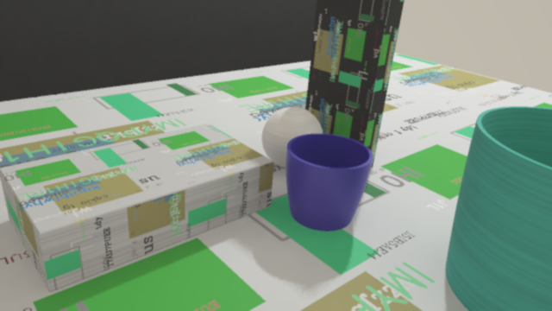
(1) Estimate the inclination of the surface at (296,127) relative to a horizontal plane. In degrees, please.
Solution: 48°
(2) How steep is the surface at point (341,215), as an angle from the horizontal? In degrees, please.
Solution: 79°
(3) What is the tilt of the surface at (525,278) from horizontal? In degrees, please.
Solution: 86°
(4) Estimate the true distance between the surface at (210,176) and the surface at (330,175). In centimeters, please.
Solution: 8.2cm
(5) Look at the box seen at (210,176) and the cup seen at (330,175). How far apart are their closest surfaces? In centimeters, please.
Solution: 0.9cm
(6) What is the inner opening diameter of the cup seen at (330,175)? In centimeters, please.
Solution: 5.8cm
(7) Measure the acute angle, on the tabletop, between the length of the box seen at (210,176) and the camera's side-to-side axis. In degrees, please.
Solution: 41°
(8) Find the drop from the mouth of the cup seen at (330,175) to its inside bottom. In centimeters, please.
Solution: 5.1cm
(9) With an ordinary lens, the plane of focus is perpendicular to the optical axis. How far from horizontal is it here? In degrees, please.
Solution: 65°
